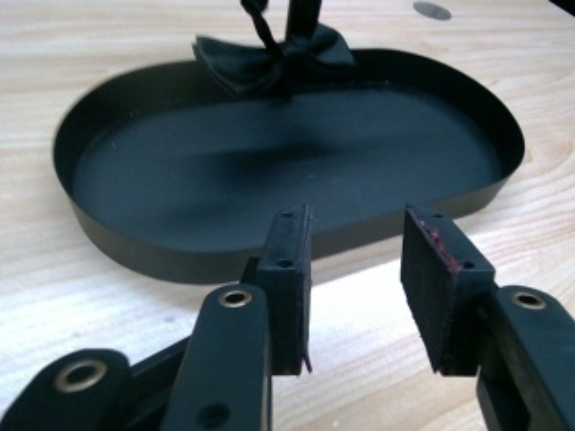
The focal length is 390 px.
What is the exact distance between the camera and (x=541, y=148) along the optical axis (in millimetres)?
308

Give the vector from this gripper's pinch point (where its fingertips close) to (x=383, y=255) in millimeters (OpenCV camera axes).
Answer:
(36, 16, 107)

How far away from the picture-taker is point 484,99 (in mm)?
298

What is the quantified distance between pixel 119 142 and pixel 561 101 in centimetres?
39.9

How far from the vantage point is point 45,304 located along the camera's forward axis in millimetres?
180

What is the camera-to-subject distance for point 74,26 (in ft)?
1.082

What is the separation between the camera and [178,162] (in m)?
0.244

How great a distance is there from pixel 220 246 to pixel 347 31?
0.294 meters

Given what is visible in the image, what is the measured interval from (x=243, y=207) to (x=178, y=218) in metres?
0.036

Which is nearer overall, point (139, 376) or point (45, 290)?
point (139, 376)

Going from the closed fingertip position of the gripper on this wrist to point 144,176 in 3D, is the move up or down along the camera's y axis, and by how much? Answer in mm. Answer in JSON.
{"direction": "up", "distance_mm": 30}

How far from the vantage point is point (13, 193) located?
216 mm

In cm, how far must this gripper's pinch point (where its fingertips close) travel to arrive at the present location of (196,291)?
10.6

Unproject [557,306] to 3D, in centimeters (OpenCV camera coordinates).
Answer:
(4.6, 1.6, 6.3)

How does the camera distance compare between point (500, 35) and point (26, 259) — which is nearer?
point (26, 259)

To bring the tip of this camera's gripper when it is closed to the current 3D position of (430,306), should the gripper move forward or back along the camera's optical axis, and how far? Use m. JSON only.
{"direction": "back", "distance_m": 0.030}

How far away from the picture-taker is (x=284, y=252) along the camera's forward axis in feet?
0.269

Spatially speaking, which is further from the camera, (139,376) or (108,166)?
(108,166)

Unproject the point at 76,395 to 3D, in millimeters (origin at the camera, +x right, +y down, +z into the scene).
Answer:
(-28, 24, 54)

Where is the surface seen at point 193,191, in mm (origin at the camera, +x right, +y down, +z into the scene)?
(-54, -14, 231)

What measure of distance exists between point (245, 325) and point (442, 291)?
0.039m

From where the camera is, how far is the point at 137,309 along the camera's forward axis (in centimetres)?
18.4

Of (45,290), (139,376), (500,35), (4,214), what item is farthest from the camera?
(500,35)

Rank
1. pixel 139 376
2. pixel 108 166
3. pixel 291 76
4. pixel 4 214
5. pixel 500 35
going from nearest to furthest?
1. pixel 139 376
2. pixel 4 214
3. pixel 108 166
4. pixel 291 76
5. pixel 500 35

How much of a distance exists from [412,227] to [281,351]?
0.043 meters

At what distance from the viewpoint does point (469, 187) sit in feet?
0.864

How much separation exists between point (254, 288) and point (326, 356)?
0.394 feet
